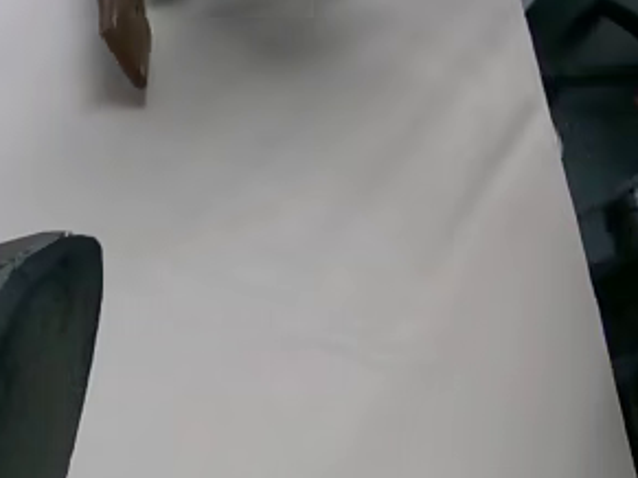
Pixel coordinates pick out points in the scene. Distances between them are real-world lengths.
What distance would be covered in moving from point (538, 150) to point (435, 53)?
60 millimetres

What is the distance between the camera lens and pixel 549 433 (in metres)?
0.25

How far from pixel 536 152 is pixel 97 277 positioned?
0.27 meters

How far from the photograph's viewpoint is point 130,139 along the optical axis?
0.869 feet

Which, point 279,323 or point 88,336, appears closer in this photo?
point 88,336

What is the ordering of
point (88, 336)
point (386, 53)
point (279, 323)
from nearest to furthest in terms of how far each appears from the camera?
point (88, 336) → point (279, 323) → point (386, 53)

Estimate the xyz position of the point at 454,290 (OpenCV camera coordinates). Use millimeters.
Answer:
(44, 17, 279)

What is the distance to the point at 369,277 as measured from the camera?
0.27m

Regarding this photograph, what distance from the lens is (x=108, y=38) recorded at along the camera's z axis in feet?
0.86

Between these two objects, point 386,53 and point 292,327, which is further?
point 386,53

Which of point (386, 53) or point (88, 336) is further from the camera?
point (386, 53)

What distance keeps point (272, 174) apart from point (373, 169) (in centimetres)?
4.1

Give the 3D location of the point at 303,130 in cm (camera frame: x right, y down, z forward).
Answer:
(-0.5, -3.7, 30.0)

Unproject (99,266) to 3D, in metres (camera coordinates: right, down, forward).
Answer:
(-0.026, 0.003, 0.101)

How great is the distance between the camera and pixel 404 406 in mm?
240

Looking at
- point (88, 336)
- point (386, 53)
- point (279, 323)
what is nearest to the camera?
point (88, 336)

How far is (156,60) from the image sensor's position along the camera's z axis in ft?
0.96

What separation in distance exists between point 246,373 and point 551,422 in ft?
0.32

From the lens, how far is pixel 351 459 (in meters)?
0.22

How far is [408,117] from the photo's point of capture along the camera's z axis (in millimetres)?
330

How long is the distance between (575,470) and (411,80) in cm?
16.7

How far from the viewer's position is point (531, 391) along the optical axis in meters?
0.26

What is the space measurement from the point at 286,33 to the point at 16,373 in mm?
277
